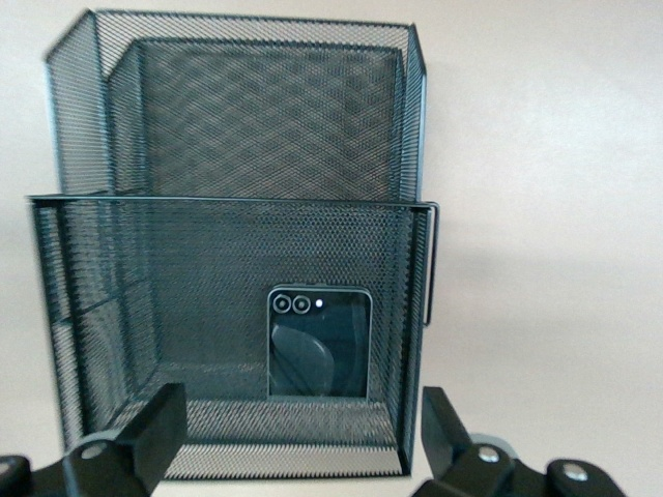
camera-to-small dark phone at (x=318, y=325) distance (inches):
10.8
